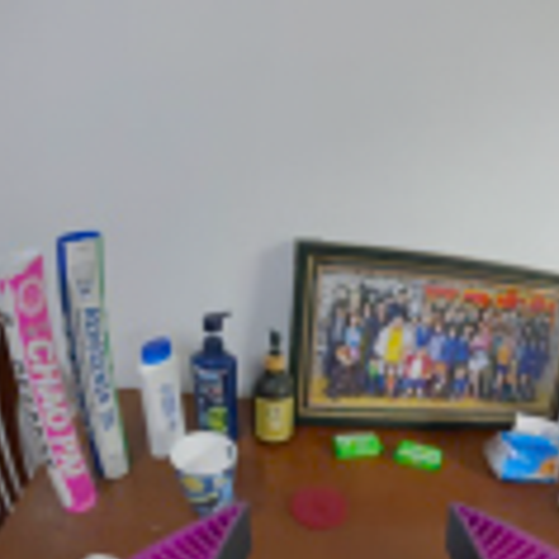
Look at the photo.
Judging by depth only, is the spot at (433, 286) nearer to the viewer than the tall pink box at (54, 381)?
No
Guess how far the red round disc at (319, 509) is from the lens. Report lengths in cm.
It's roughly 55.2 centimetres from the lens.
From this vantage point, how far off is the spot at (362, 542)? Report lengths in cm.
The depth is 48.8 centimetres.
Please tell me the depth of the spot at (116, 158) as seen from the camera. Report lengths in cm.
74.9 centimetres from the camera.
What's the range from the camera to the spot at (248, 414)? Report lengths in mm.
Its depth is about 800 millimetres.
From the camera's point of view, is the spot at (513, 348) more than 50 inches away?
No
